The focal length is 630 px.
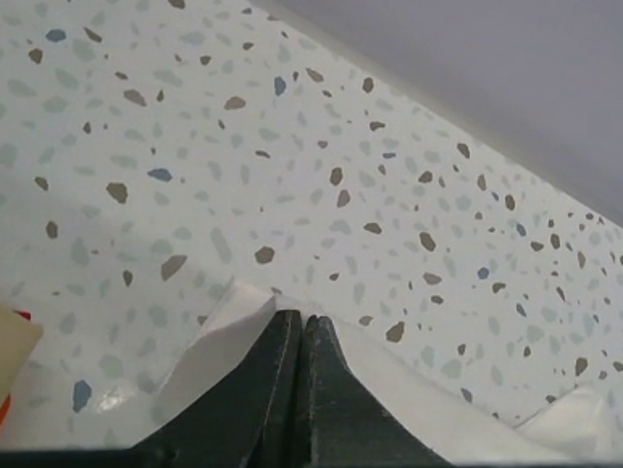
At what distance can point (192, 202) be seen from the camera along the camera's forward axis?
53.0 centimetres

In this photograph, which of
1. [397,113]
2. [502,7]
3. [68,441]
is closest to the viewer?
[68,441]

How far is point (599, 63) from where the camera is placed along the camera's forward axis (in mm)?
600

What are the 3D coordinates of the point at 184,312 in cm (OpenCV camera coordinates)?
(-9.9, 6.1, 49.9)

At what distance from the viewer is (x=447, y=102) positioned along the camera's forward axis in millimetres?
691

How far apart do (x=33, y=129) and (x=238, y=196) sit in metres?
0.17

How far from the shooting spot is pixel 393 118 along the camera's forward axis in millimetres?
652

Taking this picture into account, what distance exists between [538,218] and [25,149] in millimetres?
520

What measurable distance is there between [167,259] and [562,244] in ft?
1.45

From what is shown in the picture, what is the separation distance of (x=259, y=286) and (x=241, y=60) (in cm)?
21.9

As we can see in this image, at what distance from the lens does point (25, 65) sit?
50.7cm

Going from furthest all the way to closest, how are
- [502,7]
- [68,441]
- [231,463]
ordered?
[502,7] > [68,441] > [231,463]

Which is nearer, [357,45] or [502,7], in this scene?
[502,7]

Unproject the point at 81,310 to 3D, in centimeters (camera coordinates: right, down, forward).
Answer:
(-16.8, 5.6, 46.7)

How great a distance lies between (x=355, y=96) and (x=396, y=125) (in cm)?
5.2

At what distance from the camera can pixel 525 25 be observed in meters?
0.59

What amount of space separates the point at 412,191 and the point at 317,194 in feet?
0.35

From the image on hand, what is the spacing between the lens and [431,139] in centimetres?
66.6

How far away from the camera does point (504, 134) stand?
710 millimetres

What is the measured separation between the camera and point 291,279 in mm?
545

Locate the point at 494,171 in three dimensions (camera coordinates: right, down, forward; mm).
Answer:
(204, -69, 691)

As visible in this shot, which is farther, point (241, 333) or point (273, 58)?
point (273, 58)

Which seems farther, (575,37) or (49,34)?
(575,37)
